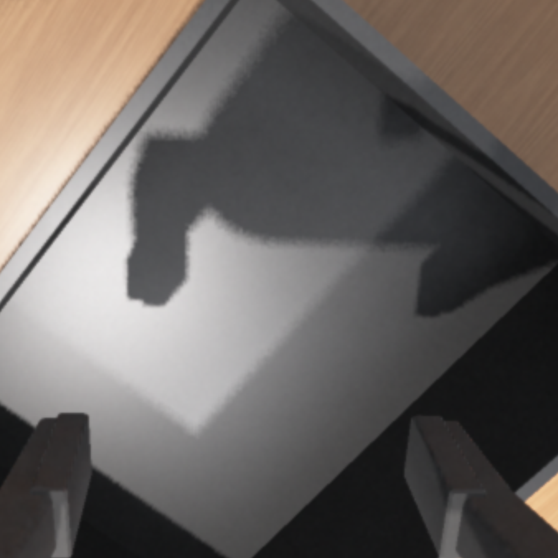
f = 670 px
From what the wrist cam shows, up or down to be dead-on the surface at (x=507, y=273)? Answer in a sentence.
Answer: To point straight at the surface at (x=507, y=273), the robot's hand shifts in its camera picture up.
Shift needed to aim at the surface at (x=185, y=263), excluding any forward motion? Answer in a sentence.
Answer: Lining the jaws up with the surface at (x=185, y=263) requires a translation of 0.6 inches to the left and 0.8 inches up.
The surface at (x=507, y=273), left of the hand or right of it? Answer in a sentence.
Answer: To grasp the surface at (x=507, y=273), the jaws have to slide right.
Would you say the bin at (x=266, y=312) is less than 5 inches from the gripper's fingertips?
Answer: yes
